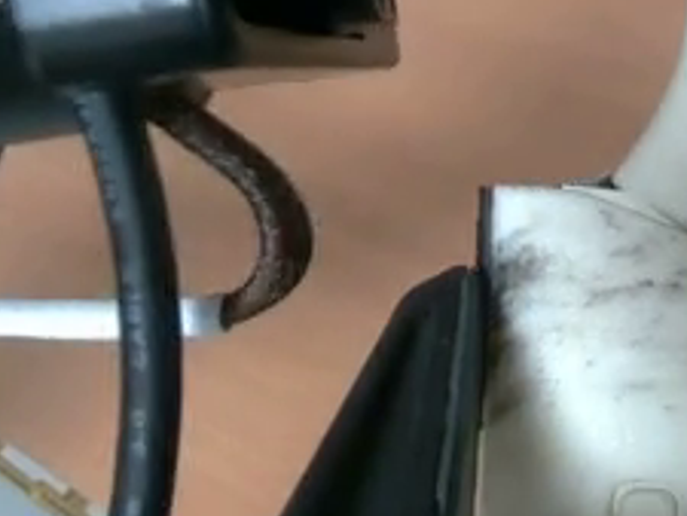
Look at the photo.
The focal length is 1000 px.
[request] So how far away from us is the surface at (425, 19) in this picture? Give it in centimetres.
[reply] The depth is 77.9 cm.
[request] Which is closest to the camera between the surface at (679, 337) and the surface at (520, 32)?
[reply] That's the surface at (679, 337).
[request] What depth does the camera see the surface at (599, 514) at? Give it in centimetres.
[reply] I'd estimate 12.2 cm.
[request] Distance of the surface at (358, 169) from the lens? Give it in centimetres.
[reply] Maybe 68.0 cm.
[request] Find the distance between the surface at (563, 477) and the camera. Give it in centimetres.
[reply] Somewhere near 12.5 cm.
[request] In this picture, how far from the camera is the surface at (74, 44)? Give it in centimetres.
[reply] I'd estimate 12.2 cm.
